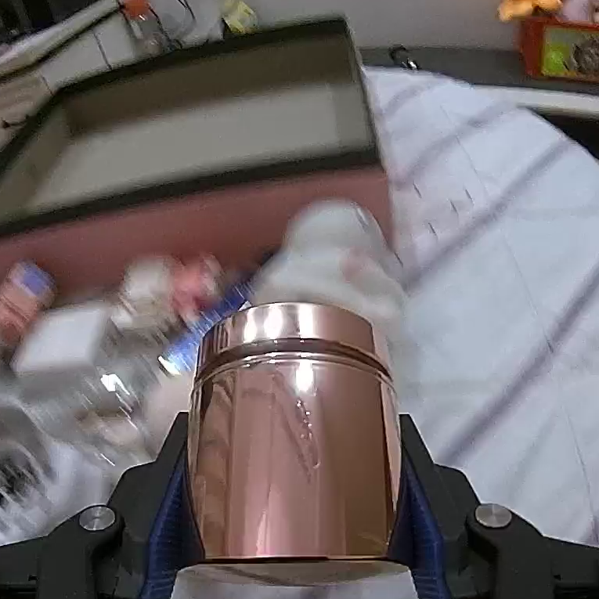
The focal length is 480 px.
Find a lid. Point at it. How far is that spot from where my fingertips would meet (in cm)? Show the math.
Where the fingertips would meet: pixel (294, 439), depth ~ 12.9 cm
Lid: pixel (292, 329), depth ~ 10.0 cm
Forward = object depth - fingertip depth = 10.0 - 12.9 = -2.9 cm
Right of the fingertips ~ -0.1 cm
Down from the fingertips ~ -3.2 cm
Straight-line distance = sqrt(forward**2 + right**2 + down**2) = sqrt((-2.9)**2 + (-0.1)**2 + (-3.2)**2) = 4.3 cm
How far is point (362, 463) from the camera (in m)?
0.087
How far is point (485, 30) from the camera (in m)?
1.094
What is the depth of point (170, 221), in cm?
22.7
